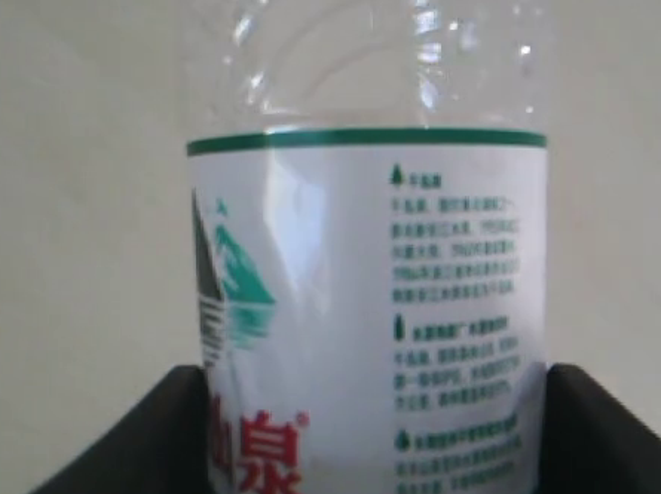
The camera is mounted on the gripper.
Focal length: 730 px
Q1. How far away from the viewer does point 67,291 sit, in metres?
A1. Close to 0.304 metres.

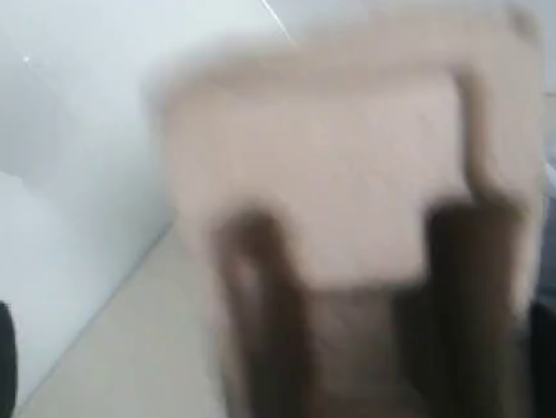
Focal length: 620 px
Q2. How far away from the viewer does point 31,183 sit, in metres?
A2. Close to 0.677 metres.

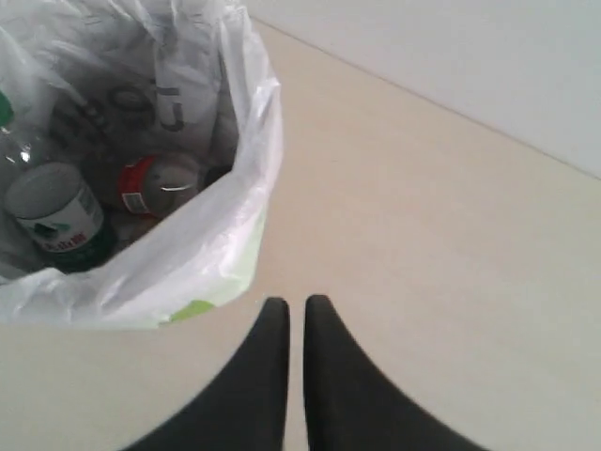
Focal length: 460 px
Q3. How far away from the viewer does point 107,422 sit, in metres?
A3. Close to 0.437 metres.

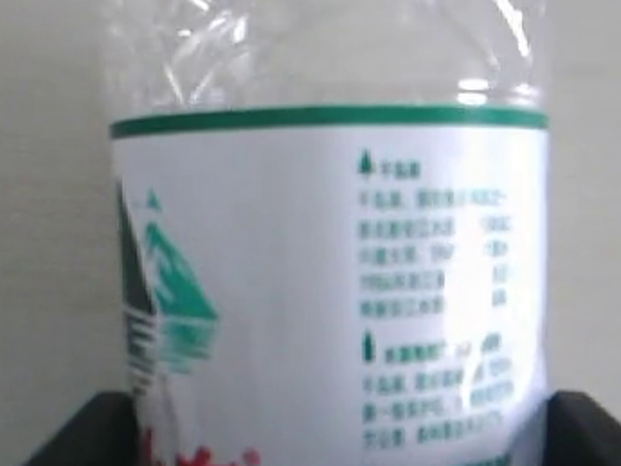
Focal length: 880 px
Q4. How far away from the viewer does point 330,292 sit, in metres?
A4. Close to 0.087 metres.

